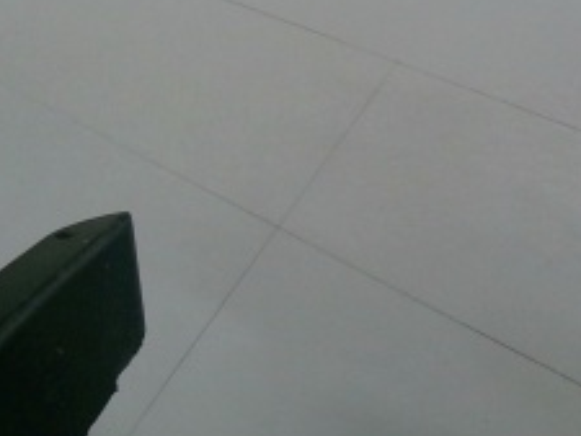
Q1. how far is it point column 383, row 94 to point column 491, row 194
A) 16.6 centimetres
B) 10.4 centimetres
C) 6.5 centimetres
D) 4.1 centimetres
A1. C

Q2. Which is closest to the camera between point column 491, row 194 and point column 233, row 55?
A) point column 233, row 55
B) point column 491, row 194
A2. B

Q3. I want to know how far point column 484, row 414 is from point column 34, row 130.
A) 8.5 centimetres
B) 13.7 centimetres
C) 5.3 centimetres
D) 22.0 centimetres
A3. D

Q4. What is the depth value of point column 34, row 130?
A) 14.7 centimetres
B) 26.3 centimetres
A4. B

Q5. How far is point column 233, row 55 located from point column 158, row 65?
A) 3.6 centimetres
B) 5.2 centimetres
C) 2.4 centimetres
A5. A

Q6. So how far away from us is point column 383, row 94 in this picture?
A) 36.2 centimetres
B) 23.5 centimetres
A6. B

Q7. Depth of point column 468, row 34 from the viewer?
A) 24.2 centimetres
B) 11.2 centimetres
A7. A

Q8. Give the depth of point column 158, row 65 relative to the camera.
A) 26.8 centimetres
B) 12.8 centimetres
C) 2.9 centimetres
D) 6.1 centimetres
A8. A

